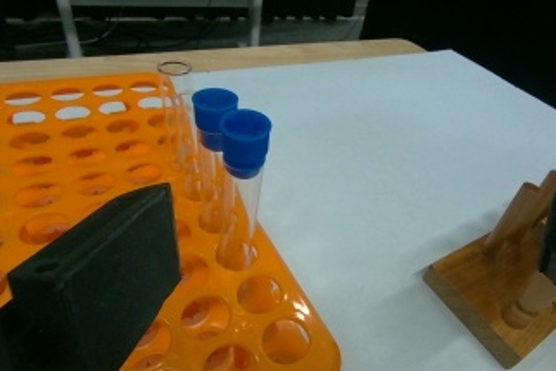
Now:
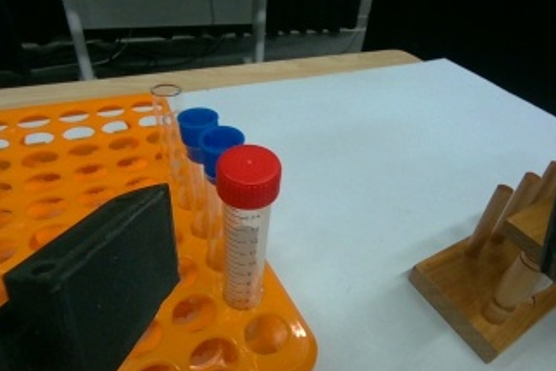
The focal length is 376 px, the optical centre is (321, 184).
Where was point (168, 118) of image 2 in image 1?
[176, 99]
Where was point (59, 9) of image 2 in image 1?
out of view
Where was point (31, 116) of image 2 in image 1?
[20, 93]
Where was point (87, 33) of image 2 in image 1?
[75, 10]
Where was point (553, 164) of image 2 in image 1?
out of view
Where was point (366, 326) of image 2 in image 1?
[382, 329]
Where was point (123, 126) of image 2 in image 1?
[121, 107]
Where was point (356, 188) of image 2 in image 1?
[366, 181]
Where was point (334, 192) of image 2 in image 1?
[343, 184]
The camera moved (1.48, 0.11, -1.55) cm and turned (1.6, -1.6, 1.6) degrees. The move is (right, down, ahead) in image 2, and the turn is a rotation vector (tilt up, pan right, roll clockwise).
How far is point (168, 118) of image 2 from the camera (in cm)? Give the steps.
Same point in image 1: (176, 99)
Lens distortion: small
Corrected for the turn = (176, 99) rotated by (-1.6, 1.6, -1.6) degrees = (187, 115)
Shift in x = 187 - 168 = 19 px
Pixels from centre = 187 - 321 = -134 px
Depth = (focal length × move right - pixels from centre × move ahead) / shift = (376 × 1.48 - (-134) × (-1.55)) / 19 = (556.48 - 207.7) / 19 = 348.78 / 19 = 18.4 cm
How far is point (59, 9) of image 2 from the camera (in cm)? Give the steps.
Same point in image 1: out of view, so can't triangulate
Depth ≈ 159.9 cm
